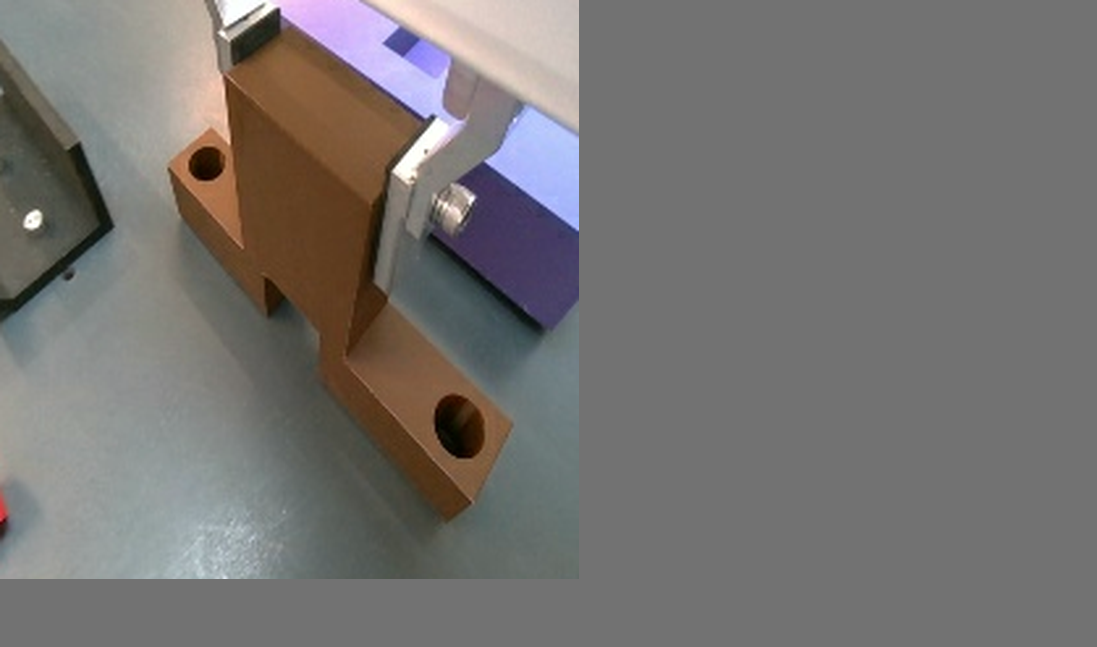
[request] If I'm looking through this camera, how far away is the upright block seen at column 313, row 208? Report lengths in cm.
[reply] 12.9 cm
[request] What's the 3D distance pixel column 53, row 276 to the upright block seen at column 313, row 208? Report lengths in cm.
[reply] 16.0 cm
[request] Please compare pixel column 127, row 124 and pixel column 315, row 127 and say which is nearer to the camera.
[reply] pixel column 315, row 127
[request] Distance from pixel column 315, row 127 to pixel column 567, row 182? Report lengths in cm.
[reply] 12.8 cm
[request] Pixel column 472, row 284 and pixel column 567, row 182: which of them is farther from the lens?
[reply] pixel column 472, row 284
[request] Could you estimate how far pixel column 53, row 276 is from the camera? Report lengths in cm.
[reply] 21.8 cm
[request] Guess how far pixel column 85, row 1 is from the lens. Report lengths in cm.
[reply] 32.5 cm
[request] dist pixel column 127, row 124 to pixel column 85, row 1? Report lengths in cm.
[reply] 12.3 cm
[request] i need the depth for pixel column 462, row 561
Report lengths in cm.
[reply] 16.5 cm
